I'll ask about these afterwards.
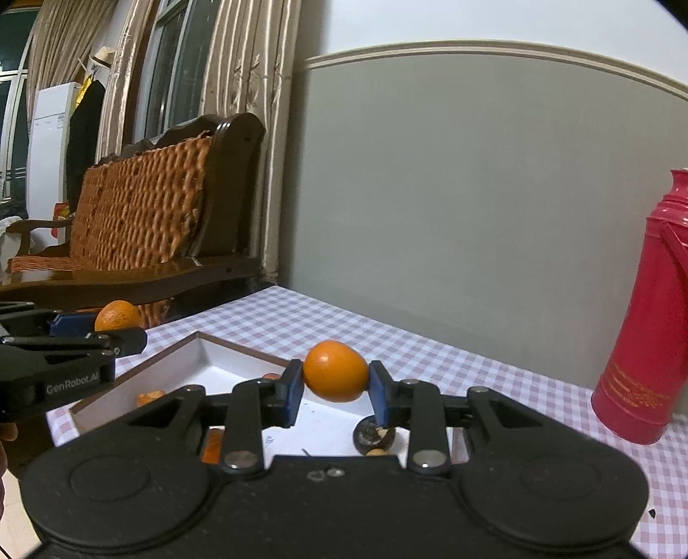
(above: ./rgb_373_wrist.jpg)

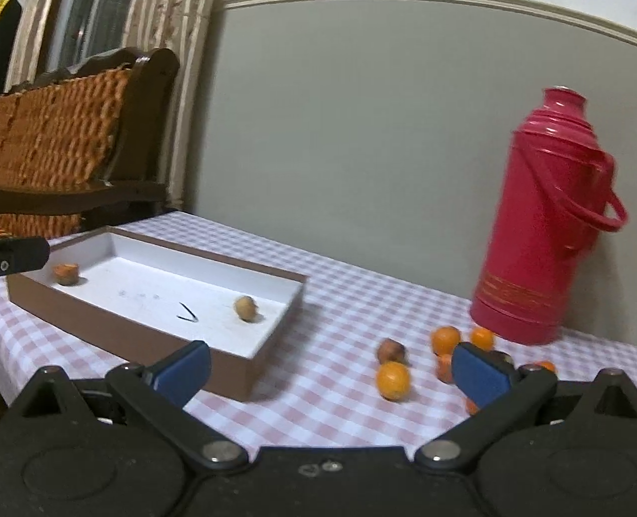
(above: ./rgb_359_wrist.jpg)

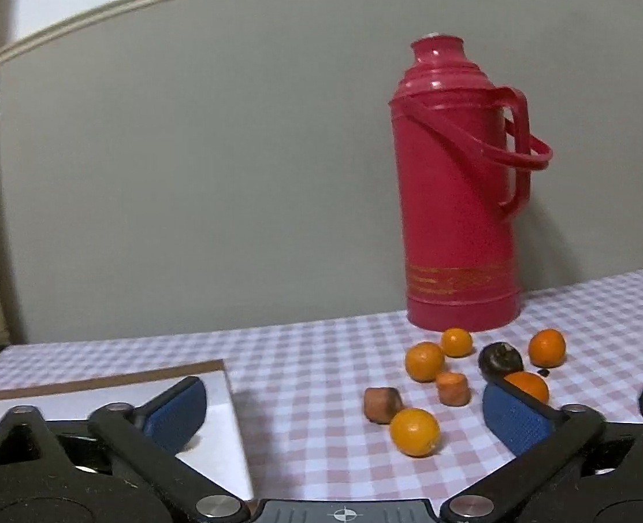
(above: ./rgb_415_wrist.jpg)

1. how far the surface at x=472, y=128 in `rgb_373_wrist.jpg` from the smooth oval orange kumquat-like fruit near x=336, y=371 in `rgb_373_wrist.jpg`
~515 millimeters
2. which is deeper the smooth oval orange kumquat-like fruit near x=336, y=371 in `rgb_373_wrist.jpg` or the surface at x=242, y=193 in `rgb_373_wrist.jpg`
the surface at x=242, y=193 in `rgb_373_wrist.jpg`
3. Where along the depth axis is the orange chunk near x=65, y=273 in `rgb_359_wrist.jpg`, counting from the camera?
~394 millimeters
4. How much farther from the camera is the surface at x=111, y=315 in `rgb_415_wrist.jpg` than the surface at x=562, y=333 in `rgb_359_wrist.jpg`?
158 millimeters
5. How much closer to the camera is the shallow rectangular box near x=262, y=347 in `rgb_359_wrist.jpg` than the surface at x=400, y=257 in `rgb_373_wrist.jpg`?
294 millimeters
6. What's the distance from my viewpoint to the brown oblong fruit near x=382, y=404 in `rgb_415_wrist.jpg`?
~315 millimeters
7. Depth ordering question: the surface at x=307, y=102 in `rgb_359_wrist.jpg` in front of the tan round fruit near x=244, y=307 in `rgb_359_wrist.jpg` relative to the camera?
no
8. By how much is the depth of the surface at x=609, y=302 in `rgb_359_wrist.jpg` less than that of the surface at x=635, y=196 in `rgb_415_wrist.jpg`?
99 millimeters
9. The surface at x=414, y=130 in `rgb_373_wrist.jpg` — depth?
~529 millimeters
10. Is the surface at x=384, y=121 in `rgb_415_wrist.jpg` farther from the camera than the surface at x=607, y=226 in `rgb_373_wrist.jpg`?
yes
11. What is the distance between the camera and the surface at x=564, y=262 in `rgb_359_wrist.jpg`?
~419 millimeters
